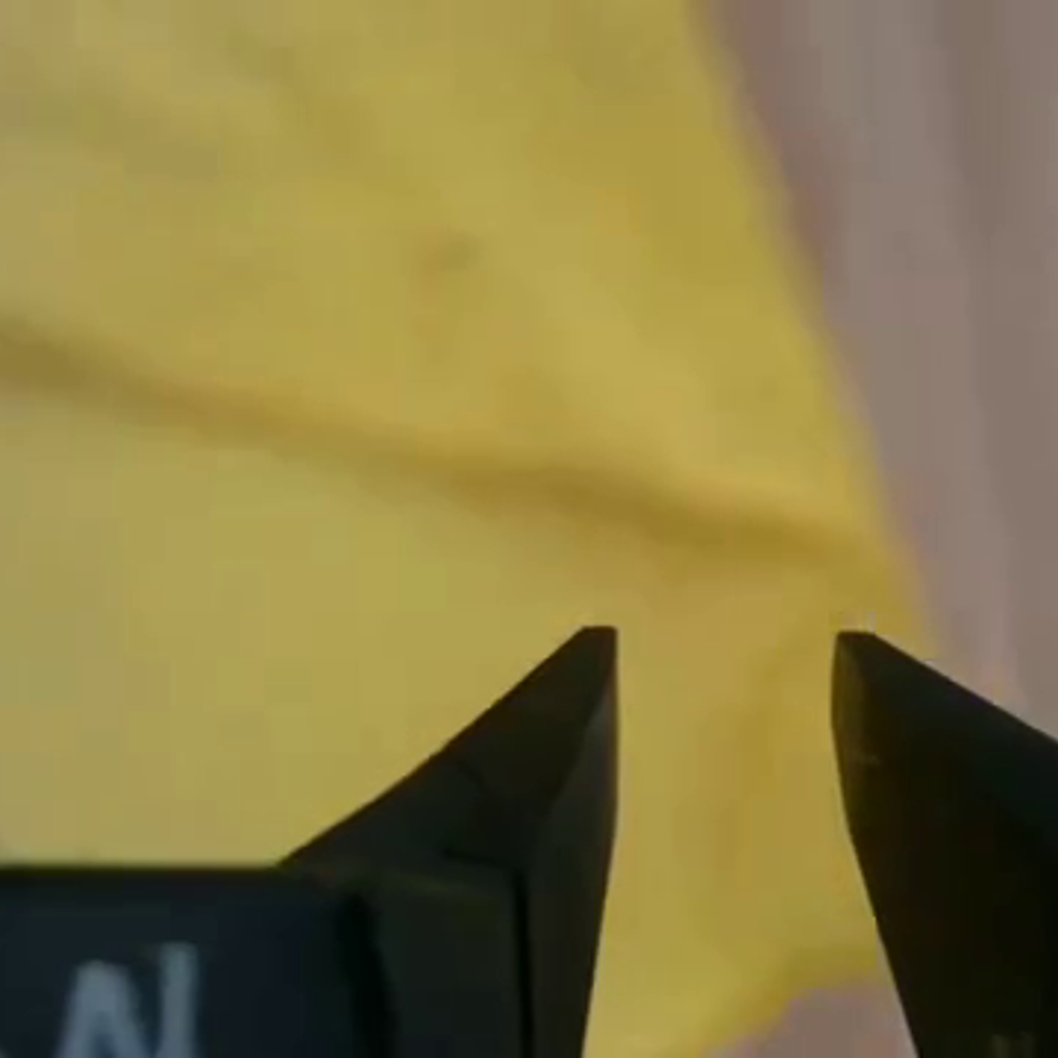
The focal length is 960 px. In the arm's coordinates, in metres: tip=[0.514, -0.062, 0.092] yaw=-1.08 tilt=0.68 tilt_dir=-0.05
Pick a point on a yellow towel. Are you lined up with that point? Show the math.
Yellow towel: at (298, 339)
Going straight down, the gripper lands at: (513, 708)
Error right in the picture ≈ -0.047 m
Error up in the picture ≈ 0.071 m
Picture right, in the arm's axes = (cos(yaw), sin(yaw)) = (cos(-1.08), sin(-1.08)) = (0.471, -0.882)
Picture up, in the arm's axes = (-sin(yaw), cos(yaw)) = (0.882, 0.471)
Move = error right × picture right + error up × picture up = -0.047 × (0.471, -0.882) + 0.071 × (0.882, 0.471) = (0.040, 0.075) m
Target = tip + move = (0.514, -0.062) + (0.040, 0.075) = (0.554, 0.013) m
Distance to move = √(0.040² + 0.075²) = 0.085 m
Lined up (within 0.02 m)? 0.085 ≥ 0.02, so no
